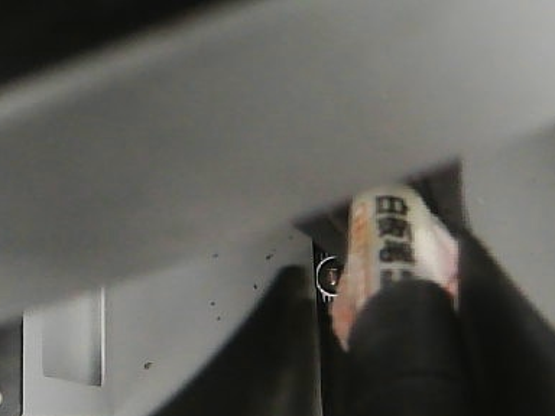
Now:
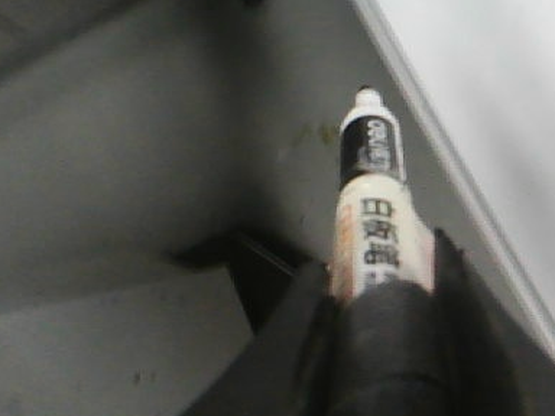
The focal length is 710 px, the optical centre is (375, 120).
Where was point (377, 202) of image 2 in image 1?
moved
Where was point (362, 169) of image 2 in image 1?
moved
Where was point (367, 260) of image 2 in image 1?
moved
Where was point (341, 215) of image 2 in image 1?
moved
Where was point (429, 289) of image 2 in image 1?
on the gripper
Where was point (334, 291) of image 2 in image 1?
on the gripper
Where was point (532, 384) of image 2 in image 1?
on the gripper
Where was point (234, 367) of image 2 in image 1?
on the gripper
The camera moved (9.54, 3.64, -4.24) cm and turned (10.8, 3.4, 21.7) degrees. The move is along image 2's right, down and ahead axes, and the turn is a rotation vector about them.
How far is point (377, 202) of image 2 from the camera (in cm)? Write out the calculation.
Match in image 1: it moved, so can't triangulate
Depth by eye ≈ 13.3 cm
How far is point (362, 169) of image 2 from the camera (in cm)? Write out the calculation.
Match in image 1: it moved, so can't triangulate
Depth by eye ≈ 15.0 cm
